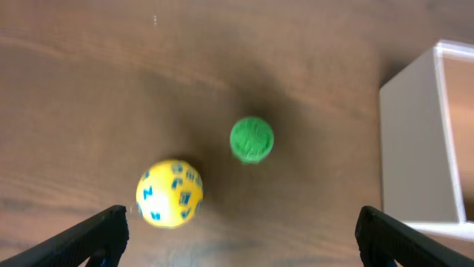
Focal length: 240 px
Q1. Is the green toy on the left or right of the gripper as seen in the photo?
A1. right

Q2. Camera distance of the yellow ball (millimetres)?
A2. 222 mm

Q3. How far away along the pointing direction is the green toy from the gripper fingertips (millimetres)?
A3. 184 mm

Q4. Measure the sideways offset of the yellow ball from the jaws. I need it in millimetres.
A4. 63 mm left

